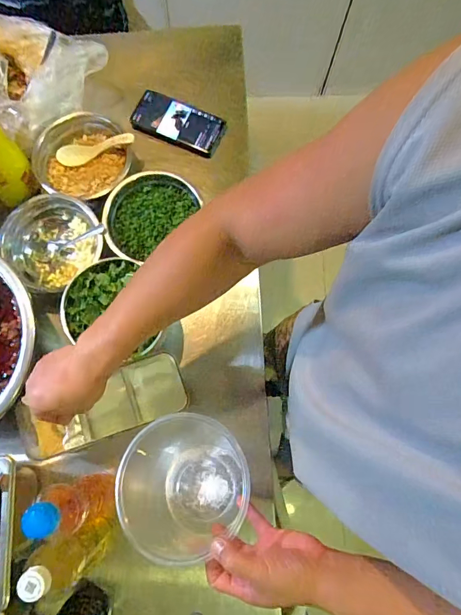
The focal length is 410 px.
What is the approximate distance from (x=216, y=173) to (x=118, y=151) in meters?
0.17

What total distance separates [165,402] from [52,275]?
0.29 meters

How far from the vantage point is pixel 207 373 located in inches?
25.29

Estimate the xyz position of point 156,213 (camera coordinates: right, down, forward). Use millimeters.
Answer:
(-122, -151, 663)

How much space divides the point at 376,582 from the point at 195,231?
389 millimetres

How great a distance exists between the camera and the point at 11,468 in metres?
0.46

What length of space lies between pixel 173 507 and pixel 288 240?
1.274 ft

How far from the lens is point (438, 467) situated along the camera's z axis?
25.9cm

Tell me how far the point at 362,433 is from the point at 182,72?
0.76 metres

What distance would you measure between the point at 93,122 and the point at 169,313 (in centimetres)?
43.6

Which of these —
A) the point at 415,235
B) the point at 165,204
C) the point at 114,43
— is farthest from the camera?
the point at 114,43

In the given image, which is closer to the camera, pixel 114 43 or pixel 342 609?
pixel 342 609

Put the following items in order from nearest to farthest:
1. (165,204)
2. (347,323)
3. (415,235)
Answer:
(415,235)
(347,323)
(165,204)

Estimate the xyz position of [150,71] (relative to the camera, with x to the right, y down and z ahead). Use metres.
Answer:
(-0.159, -0.459, 0.822)

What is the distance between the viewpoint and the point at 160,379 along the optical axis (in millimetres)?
611

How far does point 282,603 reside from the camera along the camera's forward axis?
399 mm

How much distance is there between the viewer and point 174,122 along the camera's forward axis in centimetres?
75.0

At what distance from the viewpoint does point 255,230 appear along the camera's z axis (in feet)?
1.31

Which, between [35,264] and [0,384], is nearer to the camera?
[0,384]

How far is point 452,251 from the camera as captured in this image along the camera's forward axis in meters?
0.23

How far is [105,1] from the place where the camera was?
55.42 inches

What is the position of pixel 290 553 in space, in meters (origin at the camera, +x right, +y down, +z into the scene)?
(0.064, 0.263, 0.420)

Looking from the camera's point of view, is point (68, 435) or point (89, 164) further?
point (89, 164)
